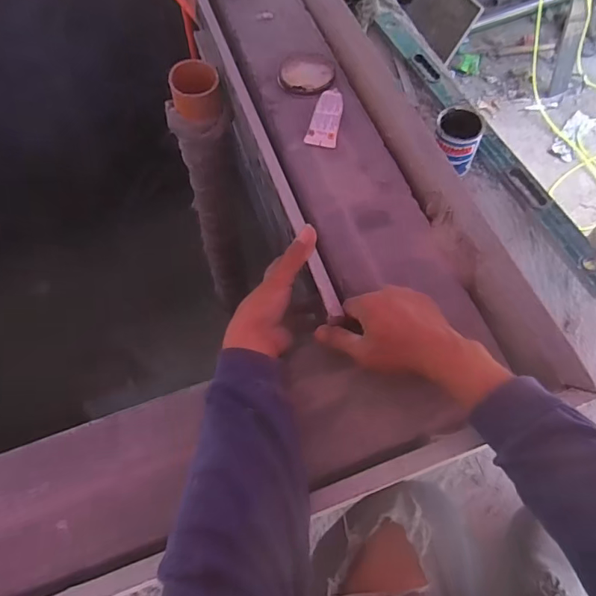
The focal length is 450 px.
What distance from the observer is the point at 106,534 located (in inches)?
17.92

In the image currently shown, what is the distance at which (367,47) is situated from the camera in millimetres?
664

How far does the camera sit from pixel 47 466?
483 mm

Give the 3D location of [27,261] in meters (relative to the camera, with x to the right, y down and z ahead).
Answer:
(-1.074, -0.144, 1.800)

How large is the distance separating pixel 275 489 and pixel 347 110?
53.8cm

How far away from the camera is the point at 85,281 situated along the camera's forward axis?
1.955 metres

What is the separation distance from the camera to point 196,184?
949 millimetres

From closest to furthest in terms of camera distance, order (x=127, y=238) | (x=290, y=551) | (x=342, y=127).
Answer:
(x=290, y=551), (x=342, y=127), (x=127, y=238)

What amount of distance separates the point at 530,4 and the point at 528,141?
0.787 m

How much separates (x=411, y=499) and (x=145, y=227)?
1672 mm

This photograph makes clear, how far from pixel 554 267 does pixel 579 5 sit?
1730 mm

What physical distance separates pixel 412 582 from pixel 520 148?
6.813ft

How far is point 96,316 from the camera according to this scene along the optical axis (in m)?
2.021

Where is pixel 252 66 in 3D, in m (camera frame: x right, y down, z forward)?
(-0.074, -0.370, 0.727)

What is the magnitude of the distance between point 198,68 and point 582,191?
1.825m

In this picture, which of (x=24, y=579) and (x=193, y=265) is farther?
(x=193, y=265)

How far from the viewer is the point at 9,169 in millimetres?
1622

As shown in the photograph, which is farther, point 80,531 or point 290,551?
point 80,531

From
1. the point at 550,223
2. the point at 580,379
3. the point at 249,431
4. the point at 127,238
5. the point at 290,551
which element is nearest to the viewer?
the point at 290,551

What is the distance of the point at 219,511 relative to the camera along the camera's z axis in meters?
0.330

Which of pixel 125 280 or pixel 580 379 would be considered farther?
pixel 125 280

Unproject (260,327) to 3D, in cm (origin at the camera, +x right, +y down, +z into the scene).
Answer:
(-4.1, 3.2, 48.9)

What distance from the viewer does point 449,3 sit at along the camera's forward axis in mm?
1702
